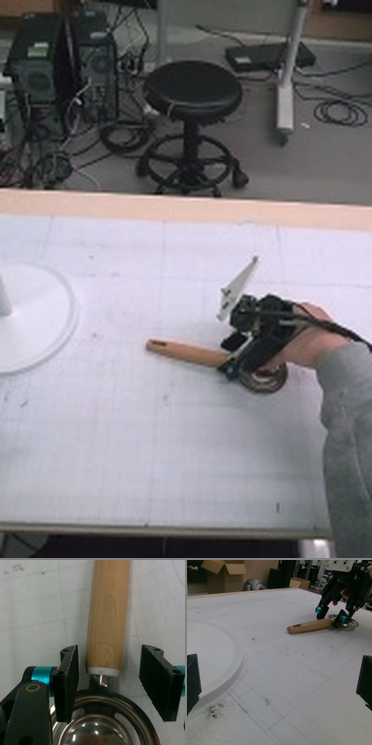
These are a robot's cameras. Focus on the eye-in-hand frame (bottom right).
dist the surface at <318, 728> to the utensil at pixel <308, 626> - 9.3 inches.
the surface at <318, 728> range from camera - 6.7 inches.
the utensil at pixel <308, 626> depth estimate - 14.4 inches.
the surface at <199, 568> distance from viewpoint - 90.2 inches.
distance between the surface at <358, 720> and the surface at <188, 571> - 106.1 inches.
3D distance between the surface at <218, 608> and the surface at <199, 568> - 94.6 inches.
